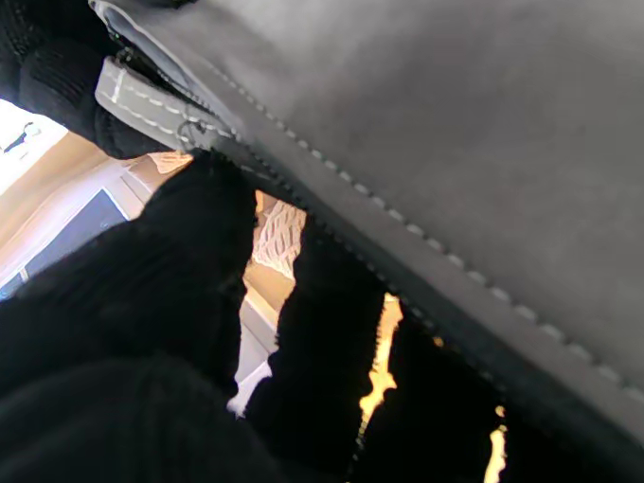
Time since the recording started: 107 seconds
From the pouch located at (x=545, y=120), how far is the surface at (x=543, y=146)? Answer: roughly 4 millimeters
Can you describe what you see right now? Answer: A large grey item with pale stitching and a zip along its edge fills the upper right of the view. Dark, knitted-looking fingers are close to it on the left and below. Through the gaps there is a bright, blurry background with tan and white areas and something with a woven look.
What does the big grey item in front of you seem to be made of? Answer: Leather or imitation leather
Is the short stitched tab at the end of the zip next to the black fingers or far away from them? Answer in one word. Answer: Next
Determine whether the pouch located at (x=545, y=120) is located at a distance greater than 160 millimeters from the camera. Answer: no
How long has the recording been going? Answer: 107 seconds
